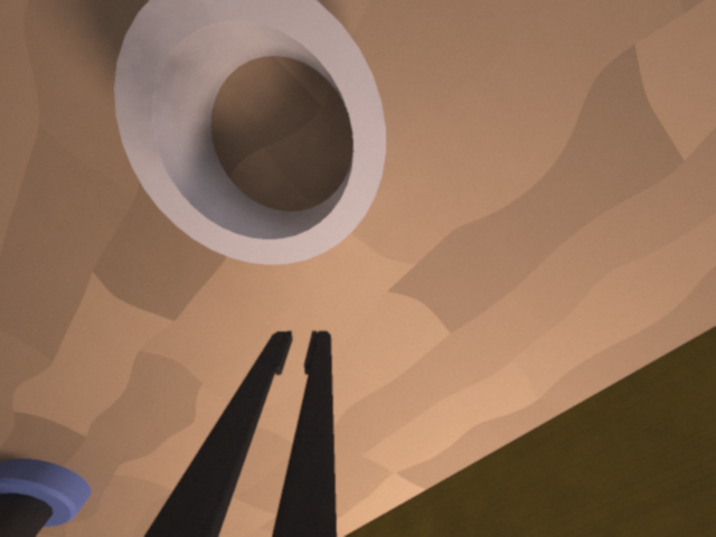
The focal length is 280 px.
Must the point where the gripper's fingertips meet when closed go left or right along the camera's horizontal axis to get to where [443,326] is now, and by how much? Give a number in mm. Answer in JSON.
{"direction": "right", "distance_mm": 84}

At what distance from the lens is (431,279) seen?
0.190 meters

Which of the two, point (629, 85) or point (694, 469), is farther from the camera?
point (694, 469)

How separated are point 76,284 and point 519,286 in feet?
0.994

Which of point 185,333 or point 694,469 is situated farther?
point 694,469

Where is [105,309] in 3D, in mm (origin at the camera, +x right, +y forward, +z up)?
(-179, 197, -29)

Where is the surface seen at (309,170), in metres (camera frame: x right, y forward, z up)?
(-0.028, 0.157, 0.055)

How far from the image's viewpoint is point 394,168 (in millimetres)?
157

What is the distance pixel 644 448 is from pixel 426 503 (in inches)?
13.38

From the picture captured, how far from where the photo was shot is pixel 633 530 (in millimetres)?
303

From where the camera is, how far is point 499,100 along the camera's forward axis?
0.143 metres

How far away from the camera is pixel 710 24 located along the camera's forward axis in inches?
5.16

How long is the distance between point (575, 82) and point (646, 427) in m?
0.430

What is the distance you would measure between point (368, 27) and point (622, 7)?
117 mm

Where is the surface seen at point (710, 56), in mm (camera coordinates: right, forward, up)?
(174, 137, 104)

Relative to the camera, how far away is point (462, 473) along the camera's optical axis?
0.476 metres

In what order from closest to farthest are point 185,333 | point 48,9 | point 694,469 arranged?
point 48,9, point 185,333, point 694,469

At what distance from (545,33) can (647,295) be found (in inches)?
7.46

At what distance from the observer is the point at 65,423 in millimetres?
250

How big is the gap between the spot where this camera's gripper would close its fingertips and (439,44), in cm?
14.7

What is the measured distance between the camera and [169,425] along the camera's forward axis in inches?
10.00

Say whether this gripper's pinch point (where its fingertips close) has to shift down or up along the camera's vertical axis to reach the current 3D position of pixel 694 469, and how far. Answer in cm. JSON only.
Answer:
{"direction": "down", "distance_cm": 19.1}

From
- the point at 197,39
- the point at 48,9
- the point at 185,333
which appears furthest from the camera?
the point at 185,333

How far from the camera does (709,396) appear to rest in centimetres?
31.8

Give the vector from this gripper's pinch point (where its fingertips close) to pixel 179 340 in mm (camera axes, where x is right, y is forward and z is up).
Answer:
(-115, 112, -31)

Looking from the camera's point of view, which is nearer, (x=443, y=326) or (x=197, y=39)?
(x=197, y=39)

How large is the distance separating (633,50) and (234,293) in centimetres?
25.9
